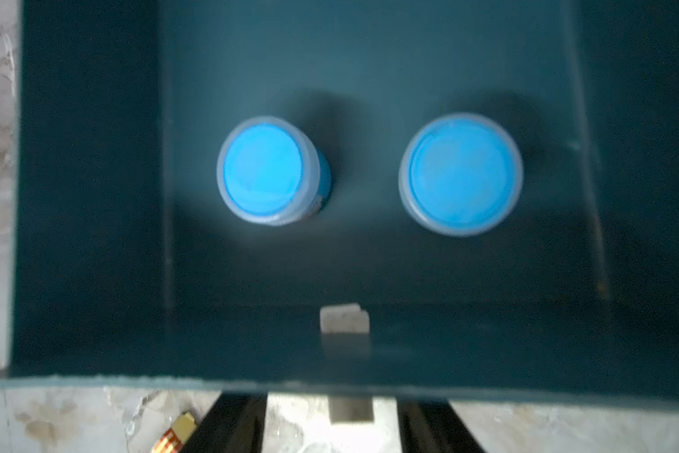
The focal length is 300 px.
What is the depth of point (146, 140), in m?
0.135
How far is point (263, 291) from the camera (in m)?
0.131
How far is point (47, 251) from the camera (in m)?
0.094
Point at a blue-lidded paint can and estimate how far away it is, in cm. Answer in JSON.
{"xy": [460, 173], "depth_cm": 8.6}
